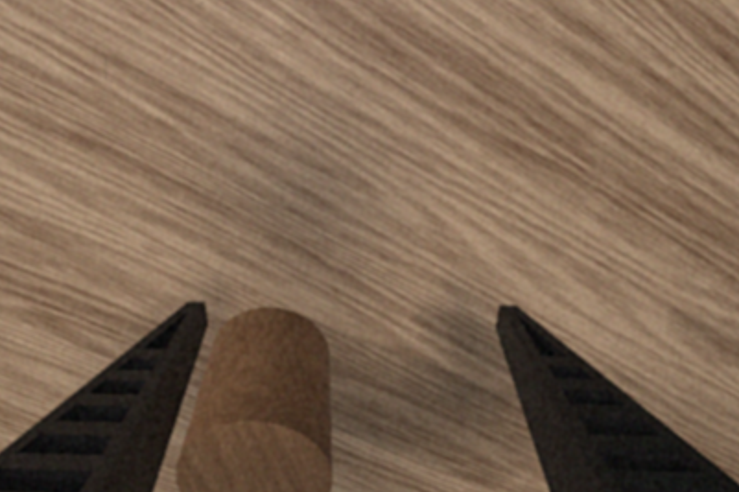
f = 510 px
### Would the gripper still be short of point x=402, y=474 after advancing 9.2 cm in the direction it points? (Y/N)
N

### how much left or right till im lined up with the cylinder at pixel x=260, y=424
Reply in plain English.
The side offset from the fingertips to the cylinder at pixel x=260, y=424 works out to 2.2 cm to the left.

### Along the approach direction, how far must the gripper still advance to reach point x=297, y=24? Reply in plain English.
Measured along the approach axis, the fingertips are short of point x=297, y=24 by 4.4 cm.

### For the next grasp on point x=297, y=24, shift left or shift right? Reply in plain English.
Point x=297, y=24 is positioned to the gripper's left.

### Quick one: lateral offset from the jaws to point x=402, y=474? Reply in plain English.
To be in line with point x=402, y=474, the fingertips should slide 2.4 cm to the right.

